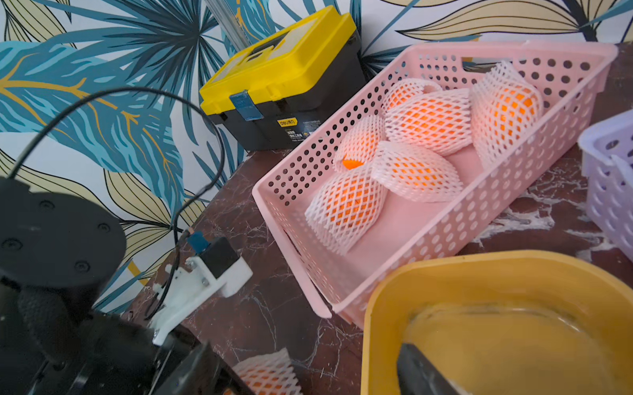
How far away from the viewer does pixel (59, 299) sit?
11.9 centimeters
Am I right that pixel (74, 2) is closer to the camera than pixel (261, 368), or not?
No
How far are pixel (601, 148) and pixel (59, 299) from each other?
35.5 centimeters
